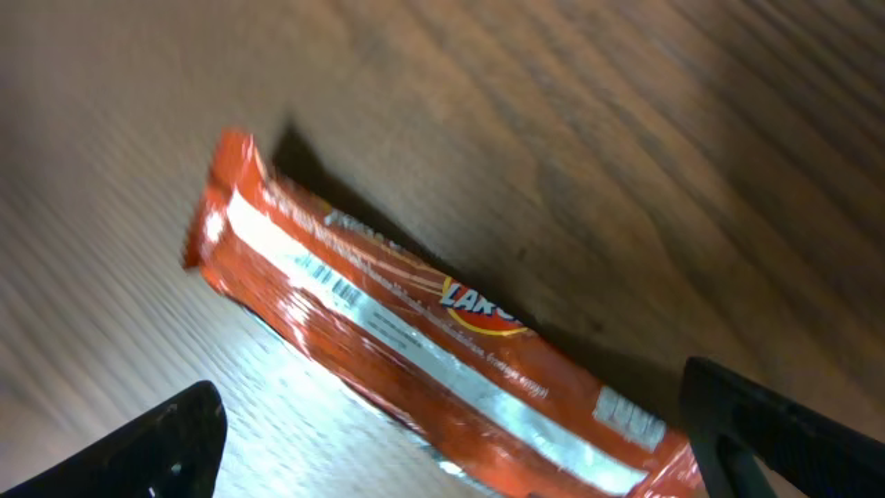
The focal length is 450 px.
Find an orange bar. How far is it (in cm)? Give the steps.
Location: (414, 347)
Endpoints: (393, 418), (478, 294)
Size in pixels = √((478 − 393)² + (418 − 294)²) = 150 px
Real size ≈ 4.6 cm
Distance from the camera = focal length × real size / size in pixels = 450 × 4.6 / 150 = 13.8 cm
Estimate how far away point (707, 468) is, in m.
0.083
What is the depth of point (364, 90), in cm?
15.5
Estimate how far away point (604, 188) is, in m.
0.146
